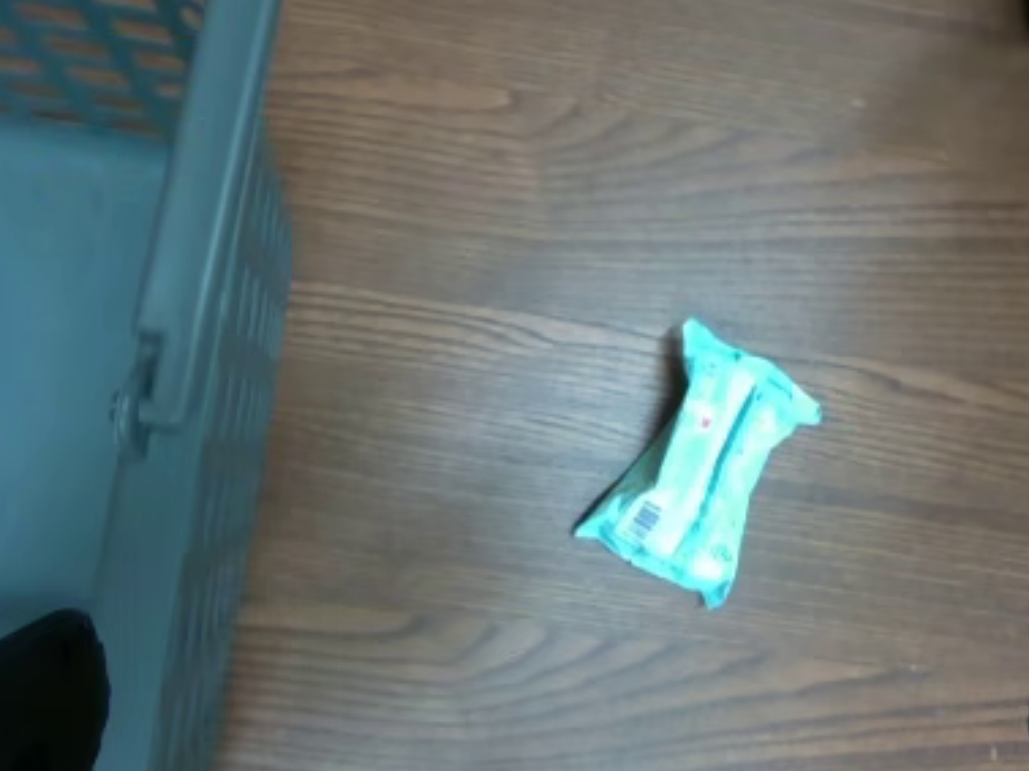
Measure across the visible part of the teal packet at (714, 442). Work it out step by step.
Actual span ~ 12.2 cm
Edges: (647, 570), (759, 358)
Span in pixels = sqrt((759 - 647)**2 + (570 - 358)**2) = 240 px
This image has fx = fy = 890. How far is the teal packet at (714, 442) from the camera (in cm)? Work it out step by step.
Distance from the camera = focal length * actual span / span in pixels = 890 * 12.2 / 240 = 45.2 cm
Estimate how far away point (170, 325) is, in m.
0.190
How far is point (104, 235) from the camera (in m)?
0.454
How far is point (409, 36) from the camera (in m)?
0.490
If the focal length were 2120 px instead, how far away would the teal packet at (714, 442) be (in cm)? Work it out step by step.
Distance from the camera = focal length * actual span / span in pixels = 2120 * 12.2 / 240 = 107.8 cm
